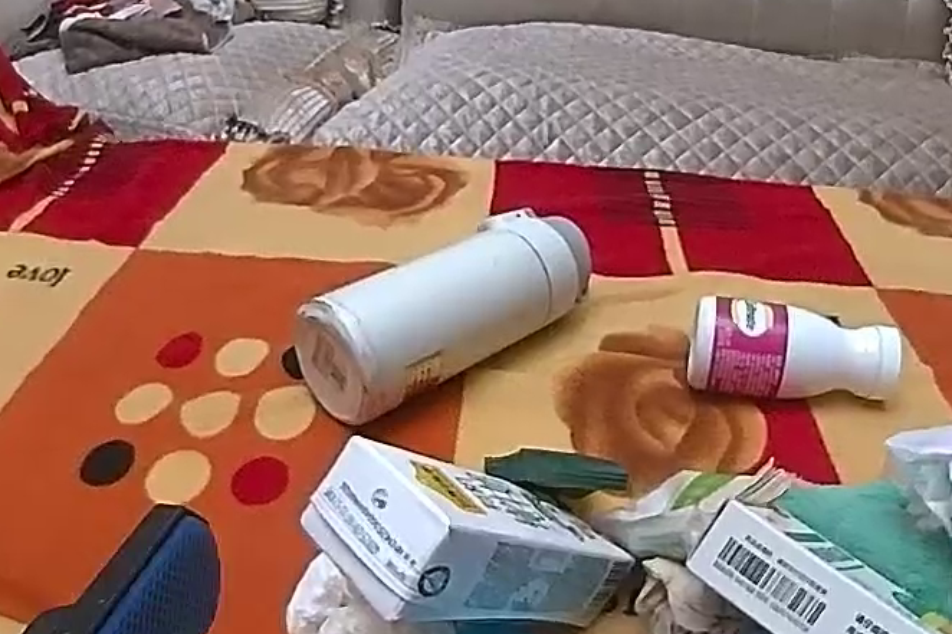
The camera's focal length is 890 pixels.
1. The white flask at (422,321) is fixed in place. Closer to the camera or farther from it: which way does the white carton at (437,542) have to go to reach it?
farther
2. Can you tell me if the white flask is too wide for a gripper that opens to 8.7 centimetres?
no
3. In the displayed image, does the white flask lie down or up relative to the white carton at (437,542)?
up
